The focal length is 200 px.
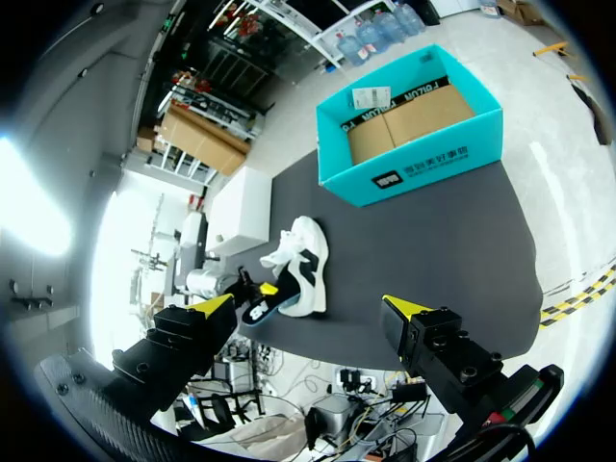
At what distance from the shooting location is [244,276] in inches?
20.42

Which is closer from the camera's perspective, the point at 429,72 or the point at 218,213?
the point at 429,72

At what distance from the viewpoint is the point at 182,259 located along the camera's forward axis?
6.811ft

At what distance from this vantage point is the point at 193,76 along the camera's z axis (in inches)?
93.63

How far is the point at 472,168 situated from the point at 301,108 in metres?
2.67

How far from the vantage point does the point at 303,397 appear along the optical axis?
1289 millimetres

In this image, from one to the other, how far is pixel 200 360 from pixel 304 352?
0.56m

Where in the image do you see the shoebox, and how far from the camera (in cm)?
(413, 125), 44.6 cm

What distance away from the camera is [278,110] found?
9.980 feet

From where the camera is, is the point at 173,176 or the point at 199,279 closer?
the point at 199,279

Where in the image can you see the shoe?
(306, 261)

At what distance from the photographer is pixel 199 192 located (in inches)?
185.44

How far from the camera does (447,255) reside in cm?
33.9

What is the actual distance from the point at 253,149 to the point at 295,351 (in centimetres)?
332.3

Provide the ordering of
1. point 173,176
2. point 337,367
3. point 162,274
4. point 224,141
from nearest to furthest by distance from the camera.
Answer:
1. point 337,367
2. point 224,141
3. point 162,274
4. point 173,176

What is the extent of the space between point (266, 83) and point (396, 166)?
5132 millimetres

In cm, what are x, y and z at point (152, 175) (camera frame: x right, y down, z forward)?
(-379.7, -123.4, 378.4)

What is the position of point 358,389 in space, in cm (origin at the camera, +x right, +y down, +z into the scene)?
(29.2, 95.2, 88.3)

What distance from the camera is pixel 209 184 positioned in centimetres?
483.3
